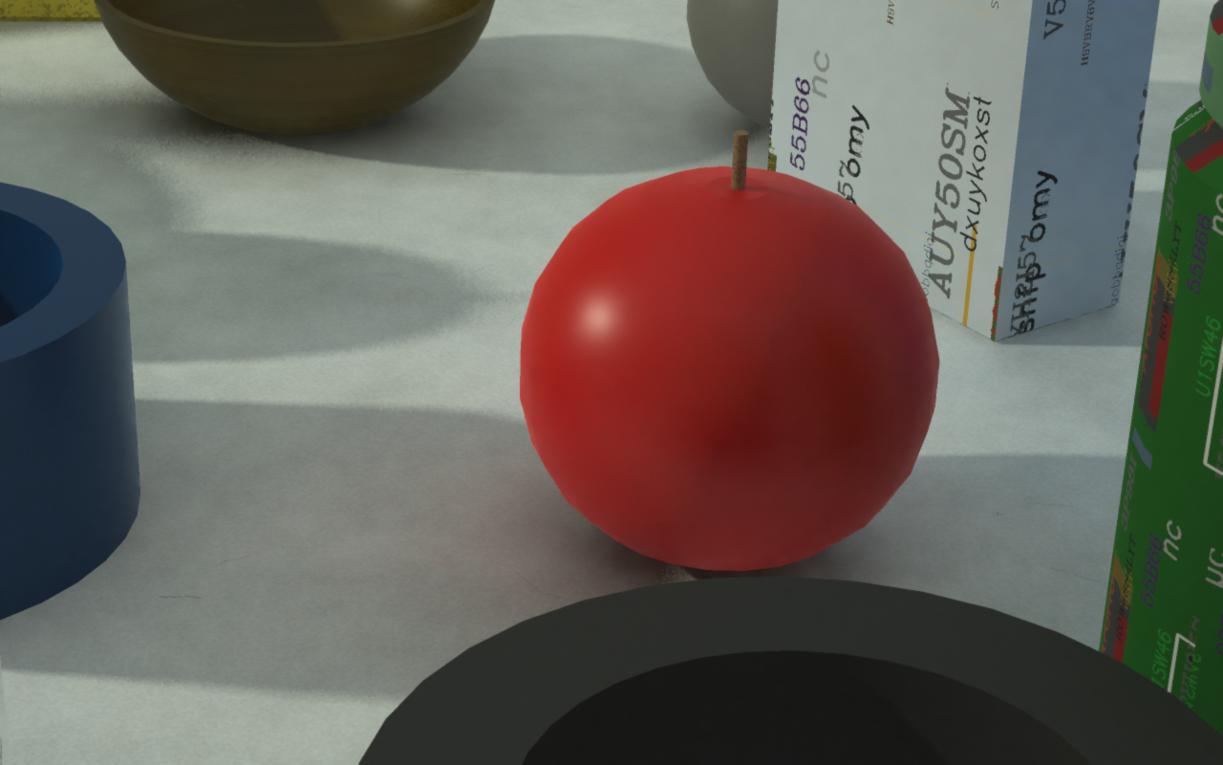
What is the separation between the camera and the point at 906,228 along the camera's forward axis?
21.57 inches

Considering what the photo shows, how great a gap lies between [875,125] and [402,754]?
0.918ft

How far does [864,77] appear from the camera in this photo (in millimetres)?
548

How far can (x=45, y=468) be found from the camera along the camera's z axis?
16.34 inches

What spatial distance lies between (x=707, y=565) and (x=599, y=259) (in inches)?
2.26

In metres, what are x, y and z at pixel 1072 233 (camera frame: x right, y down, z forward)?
(0.102, -0.033, 0.533)

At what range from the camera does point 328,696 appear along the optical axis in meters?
0.40

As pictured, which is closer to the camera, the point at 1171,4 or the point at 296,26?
the point at 296,26

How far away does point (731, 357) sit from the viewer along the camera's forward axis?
1.312 ft

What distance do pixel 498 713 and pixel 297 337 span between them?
225 millimetres

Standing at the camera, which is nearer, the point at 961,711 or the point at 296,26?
the point at 961,711

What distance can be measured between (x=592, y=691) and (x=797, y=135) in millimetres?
278

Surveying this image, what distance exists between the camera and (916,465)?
48.0 centimetres

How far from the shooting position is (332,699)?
40.0 centimetres

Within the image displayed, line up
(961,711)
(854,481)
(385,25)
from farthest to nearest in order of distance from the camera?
(385,25) → (854,481) → (961,711)

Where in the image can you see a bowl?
[295, 71]

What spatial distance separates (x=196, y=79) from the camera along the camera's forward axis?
1.991 ft

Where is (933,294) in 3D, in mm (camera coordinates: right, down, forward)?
(73, -20, 546)
